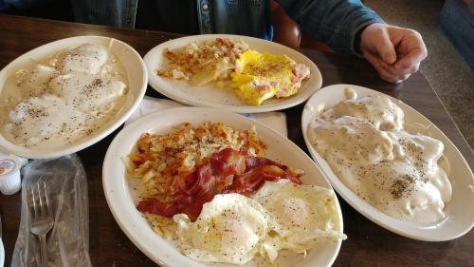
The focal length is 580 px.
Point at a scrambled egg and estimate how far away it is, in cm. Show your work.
Position in the image: (266, 76)
Edge pixels: (232, 78), (308, 74)
Size in the image = √((308 − 232)² + (78 − 74)²) = 76 px
Actual size ≈ 12.1 cm
Distance = focal length × actual size / size in the image = 580 × 12.1 / 76 = 92.3 cm
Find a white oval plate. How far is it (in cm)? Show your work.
Position in the image: (227, 93)
Edge pixels: (149, 74), (321, 84)
Size in the image = √((321 − 149)² + (84 − 74)²) = 172 px
Actual size ≈ 26.9 cm
Distance = focal length × actual size / size in the image = 580 × 26.9 / 172 = 90.7 cm
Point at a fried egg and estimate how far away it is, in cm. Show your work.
Position in the image: (224, 230)
Edge pixels: (178, 242), (268, 219)
Size in the image = √((268 − 178)² + (242 − 219)²) = 93 px
Actual size ≈ 11.0 cm
Distance = focal length × actual size / size in the image = 580 × 11.0 / 93 = 68.6 cm
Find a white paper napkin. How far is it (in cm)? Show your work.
Position in the image: (167, 104)
Edge pixels: (138, 105), (284, 121)
Size in the image = √((284 − 138)² + (121 − 105)²) = 147 px
Actual size ≈ 21.9 cm
Distance = focal length × actual size / size in the image = 580 × 21.9 / 147 = 86.4 cm
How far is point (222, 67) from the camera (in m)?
0.928
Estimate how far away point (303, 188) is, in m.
0.749
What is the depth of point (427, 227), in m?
0.747
